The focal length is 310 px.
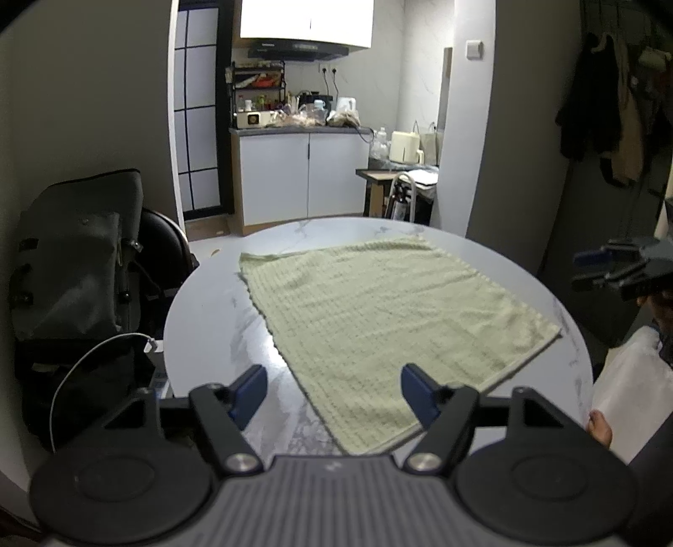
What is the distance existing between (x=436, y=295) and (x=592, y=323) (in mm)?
1793

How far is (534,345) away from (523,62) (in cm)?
135.7

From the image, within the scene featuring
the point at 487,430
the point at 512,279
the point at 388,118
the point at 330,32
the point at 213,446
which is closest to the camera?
the point at 213,446

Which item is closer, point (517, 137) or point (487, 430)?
point (487, 430)

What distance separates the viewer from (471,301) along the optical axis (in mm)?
391

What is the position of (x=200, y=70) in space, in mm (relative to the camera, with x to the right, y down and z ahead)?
(-1026, -1756, 1749)

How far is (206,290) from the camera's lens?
39.0 centimetres

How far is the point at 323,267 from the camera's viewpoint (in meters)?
0.459

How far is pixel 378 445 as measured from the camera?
226mm

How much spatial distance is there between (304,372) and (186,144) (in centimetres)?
247.7

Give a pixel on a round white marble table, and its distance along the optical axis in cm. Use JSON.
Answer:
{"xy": [202, 333], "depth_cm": 32.1}

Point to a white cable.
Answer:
[83,356]

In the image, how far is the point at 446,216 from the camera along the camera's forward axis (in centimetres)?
135.2

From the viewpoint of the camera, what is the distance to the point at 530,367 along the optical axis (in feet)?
0.983

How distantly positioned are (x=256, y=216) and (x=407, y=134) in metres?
1.292

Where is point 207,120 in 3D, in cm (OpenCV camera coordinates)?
(-99.6, -140.3, 201.9)

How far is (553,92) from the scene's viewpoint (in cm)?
101.3

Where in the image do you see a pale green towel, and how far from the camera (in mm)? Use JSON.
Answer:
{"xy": [387, 320], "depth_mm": 356}

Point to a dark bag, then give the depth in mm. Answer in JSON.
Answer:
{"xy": [80, 261], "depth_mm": 493}

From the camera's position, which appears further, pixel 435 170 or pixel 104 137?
pixel 435 170

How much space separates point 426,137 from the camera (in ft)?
6.987
